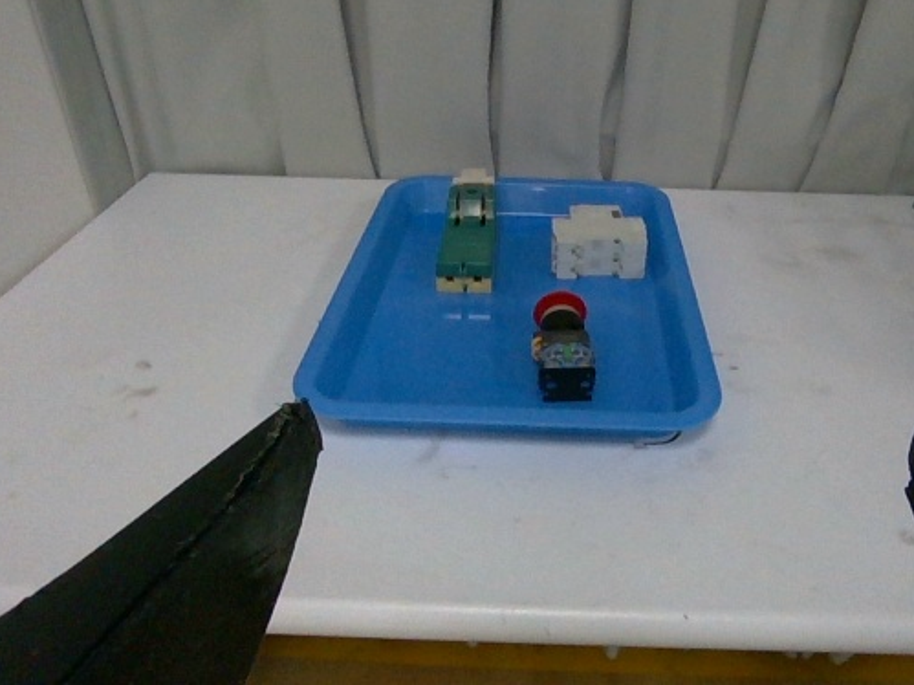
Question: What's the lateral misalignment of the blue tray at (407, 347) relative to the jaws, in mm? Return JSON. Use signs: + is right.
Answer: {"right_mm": -102}

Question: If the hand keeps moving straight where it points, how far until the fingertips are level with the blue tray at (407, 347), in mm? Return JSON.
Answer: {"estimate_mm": 350}

